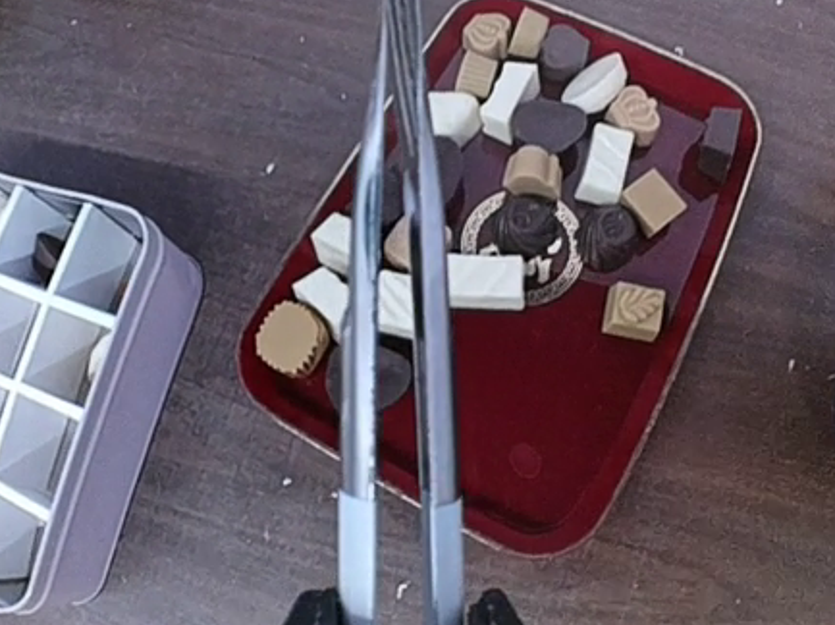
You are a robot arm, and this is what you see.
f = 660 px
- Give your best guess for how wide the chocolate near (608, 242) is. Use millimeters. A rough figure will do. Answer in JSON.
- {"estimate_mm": 26}
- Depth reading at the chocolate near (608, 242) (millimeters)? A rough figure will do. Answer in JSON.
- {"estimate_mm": 266}
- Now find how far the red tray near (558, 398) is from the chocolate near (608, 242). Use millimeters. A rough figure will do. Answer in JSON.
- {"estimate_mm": 69}
